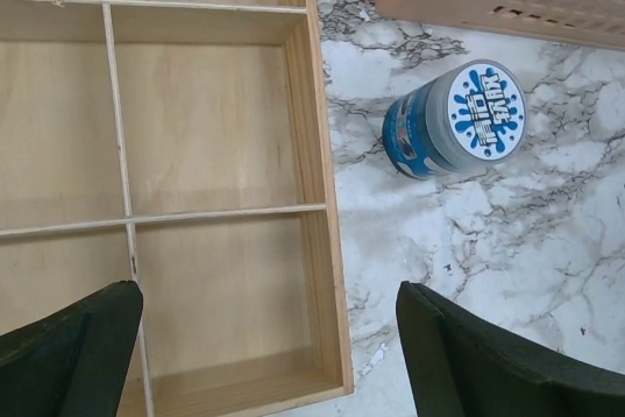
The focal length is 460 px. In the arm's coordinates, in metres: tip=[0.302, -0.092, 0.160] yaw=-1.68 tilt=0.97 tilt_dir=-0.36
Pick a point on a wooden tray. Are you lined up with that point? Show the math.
Wooden tray: pixel (119, 119)
Going straight down, the gripper lands at: (200, 278)
Offset right in the picture ≈ -0.048 m
Offset up in the picture ≈ 0.081 m
Picture right, in the arm's axes = (cos(yaw), sin(yaw)) = (cos(-1.68), sin(-1.68)) = (-0.109, -0.994)
Picture up, in the arm's axes = (-sin(yaw), cos(yaw)) = (0.994, -0.109)
Move = offset right × picture right + offset up × picture up = -0.048 × (-0.109, -0.994) + 0.081 × (0.994, -0.109) = (0.086, 0.039) m
Target = tip + move = (0.302, -0.092) + (0.086, 0.039) = (0.388, -0.053) m
Distance to move = √(0.086² + 0.039²) = 0.094 m
Lined up (within 0.02 m)? 0.094 ≥ 0.02, so no
